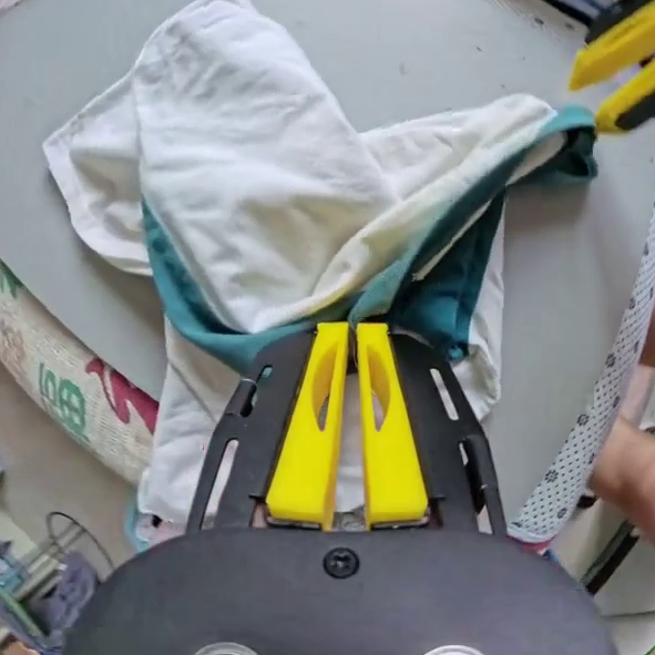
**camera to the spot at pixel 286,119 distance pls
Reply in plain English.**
It's 20.9 centimetres away.

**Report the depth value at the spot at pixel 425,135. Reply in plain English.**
Around 25.8 centimetres.

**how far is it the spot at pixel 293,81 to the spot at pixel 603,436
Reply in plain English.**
About 48.8 centimetres apart.

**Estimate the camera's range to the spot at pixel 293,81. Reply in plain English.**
Around 20.5 centimetres.

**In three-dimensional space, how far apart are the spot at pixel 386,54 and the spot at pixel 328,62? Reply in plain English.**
Estimated: 6.3 centimetres.

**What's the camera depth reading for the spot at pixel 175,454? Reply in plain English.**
27.9 centimetres from the camera.

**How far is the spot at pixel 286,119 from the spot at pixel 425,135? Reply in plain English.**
Around 13.7 centimetres.

